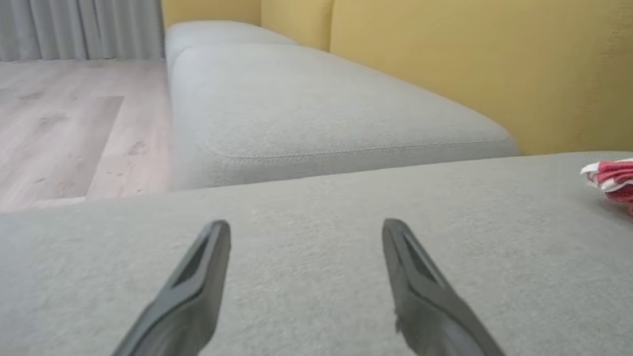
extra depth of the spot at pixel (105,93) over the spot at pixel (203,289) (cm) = 200.8
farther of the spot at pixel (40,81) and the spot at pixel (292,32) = spot at pixel (40,81)
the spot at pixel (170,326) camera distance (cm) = 6.6
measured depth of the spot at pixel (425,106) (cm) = 73.0
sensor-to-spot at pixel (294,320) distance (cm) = 18.5
